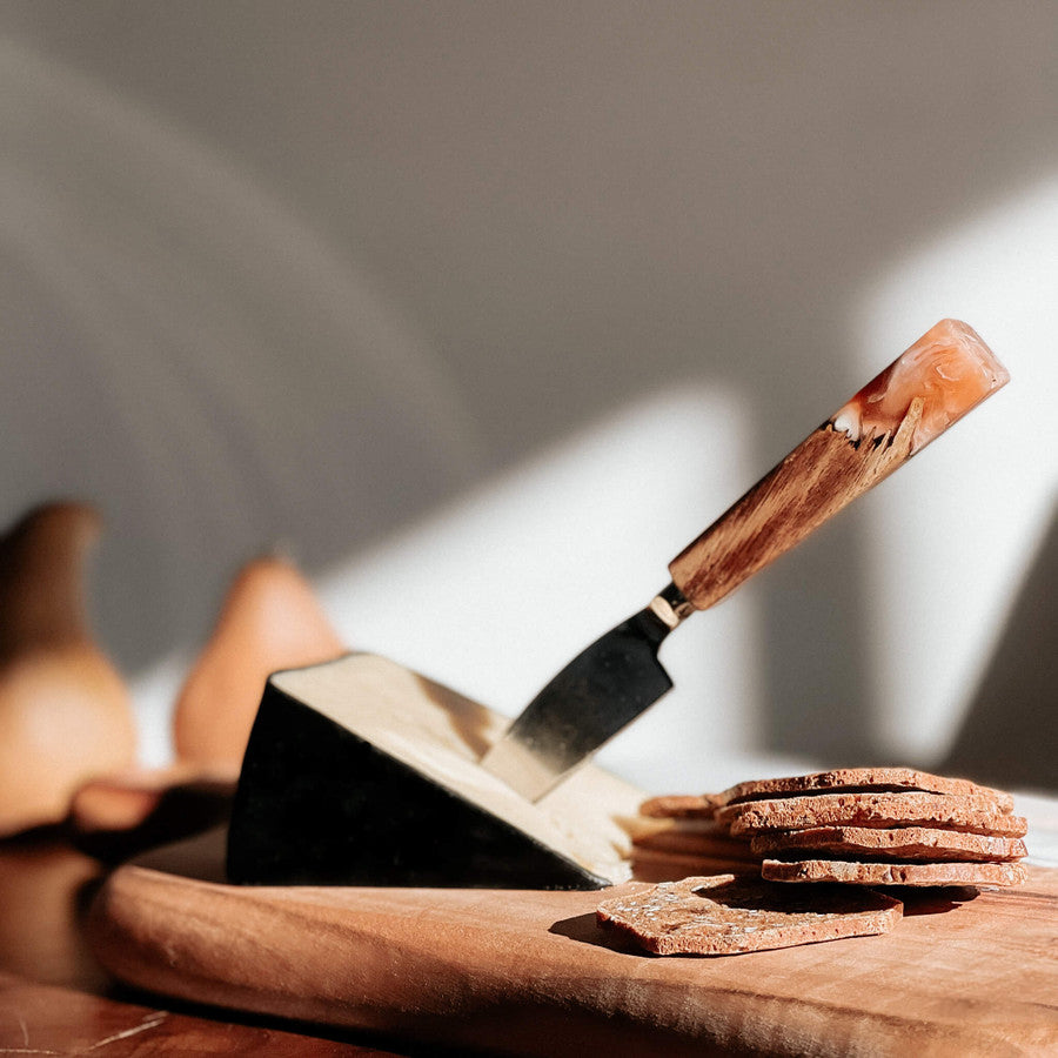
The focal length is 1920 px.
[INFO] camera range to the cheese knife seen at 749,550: 40.5 centimetres.
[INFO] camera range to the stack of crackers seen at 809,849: 37.2 centimetres.
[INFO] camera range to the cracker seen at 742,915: 36.8 centimetres.
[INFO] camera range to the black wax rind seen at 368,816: 40.2 centimetres.
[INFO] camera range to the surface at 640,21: 55.6 centimetres.
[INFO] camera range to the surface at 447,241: 59.4 centimetres.
